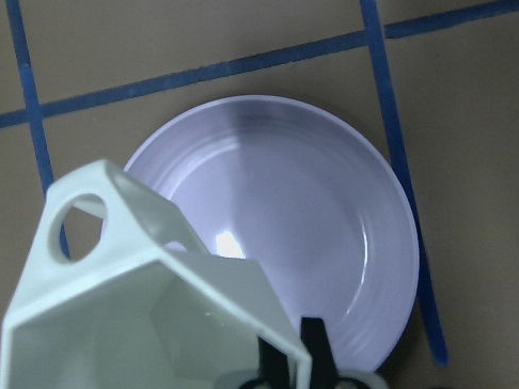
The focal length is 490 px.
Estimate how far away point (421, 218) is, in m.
0.32
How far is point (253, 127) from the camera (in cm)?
31.7
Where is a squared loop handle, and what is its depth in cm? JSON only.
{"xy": [75, 222], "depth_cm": 34.5}
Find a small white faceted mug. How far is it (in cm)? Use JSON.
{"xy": [131, 317], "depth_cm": 17.1}
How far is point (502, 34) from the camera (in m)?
0.31
